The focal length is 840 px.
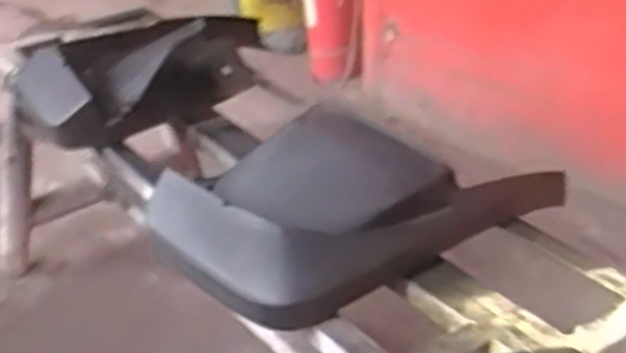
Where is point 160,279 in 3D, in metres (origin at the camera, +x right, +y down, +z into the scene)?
(-0.245, 0.165, 1.326)

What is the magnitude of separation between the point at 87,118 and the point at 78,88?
0.039m

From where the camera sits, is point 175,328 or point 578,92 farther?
point 578,92

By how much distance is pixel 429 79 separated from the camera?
165.7 cm

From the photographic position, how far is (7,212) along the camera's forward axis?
1315 millimetres

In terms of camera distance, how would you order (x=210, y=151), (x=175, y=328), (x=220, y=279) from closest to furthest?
(x=220, y=279) → (x=210, y=151) → (x=175, y=328)

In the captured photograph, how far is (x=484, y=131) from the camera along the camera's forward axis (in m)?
1.596

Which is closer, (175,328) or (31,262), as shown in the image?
(175,328)

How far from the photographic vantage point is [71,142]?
0.944 m

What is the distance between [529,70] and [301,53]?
69.0 centimetres

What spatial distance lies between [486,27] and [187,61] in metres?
0.800

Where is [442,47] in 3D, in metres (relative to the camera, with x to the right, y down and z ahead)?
(0.250, -0.248, 1.648)

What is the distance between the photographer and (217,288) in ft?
2.326

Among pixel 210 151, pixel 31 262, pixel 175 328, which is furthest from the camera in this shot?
pixel 31 262

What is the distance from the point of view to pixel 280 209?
32.00 inches

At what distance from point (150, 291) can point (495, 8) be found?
2.768ft

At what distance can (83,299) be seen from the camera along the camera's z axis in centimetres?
131.2

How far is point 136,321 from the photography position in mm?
1268

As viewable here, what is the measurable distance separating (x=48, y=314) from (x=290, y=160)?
25.75 inches

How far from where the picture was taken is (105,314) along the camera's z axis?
4.211ft

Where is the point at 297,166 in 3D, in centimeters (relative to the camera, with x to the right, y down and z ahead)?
(-1.6, -0.9, 82.6)

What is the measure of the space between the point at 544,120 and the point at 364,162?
81.8cm

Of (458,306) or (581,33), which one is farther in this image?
(581,33)
